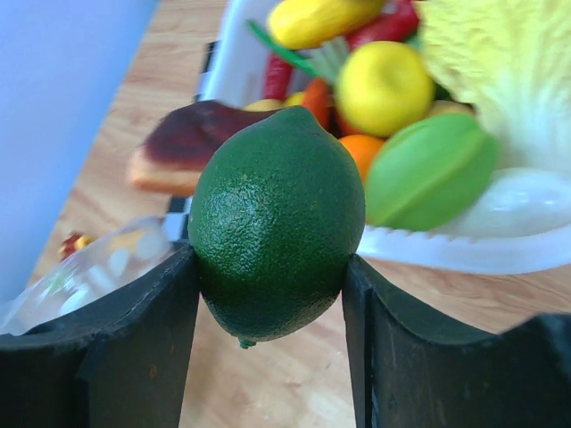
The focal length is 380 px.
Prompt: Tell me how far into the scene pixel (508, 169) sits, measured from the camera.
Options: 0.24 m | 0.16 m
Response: 0.24 m

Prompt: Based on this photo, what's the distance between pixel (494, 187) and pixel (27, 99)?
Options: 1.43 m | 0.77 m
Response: 0.77 m

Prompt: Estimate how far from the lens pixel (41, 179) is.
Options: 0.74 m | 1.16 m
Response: 0.74 m

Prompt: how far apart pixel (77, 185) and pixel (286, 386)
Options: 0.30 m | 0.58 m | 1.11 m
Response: 0.58 m

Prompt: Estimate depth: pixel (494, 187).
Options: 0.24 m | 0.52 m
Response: 0.24 m

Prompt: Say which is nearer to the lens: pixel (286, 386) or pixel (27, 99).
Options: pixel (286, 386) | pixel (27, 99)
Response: pixel (286, 386)

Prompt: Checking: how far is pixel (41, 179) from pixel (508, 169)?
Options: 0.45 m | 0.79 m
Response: 0.79 m

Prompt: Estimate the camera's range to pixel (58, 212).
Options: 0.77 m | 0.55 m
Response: 0.77 m

